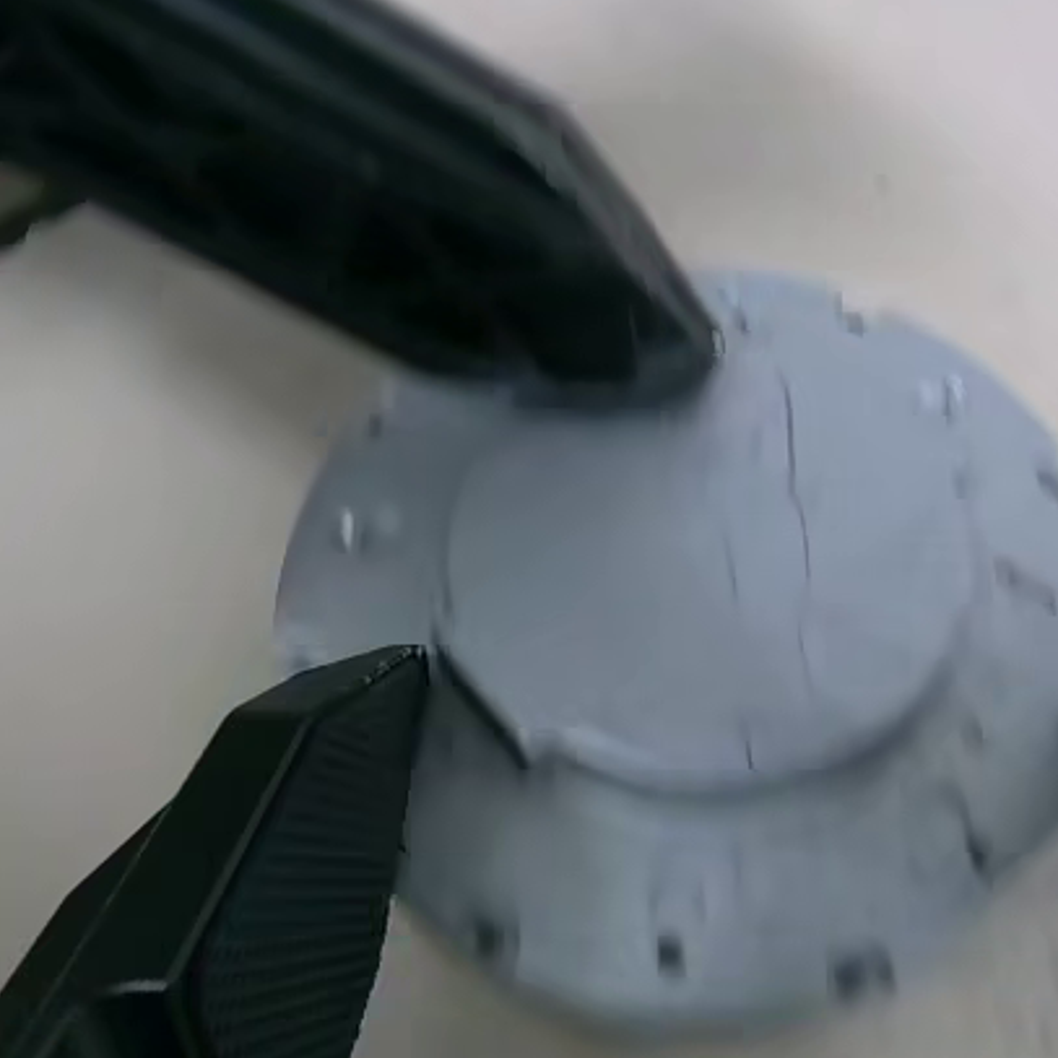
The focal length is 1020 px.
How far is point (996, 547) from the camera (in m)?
0.112
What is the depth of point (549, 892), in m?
0.094
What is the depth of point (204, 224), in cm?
9.9
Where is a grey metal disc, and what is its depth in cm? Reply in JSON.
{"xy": [773, 638], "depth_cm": 10.2}
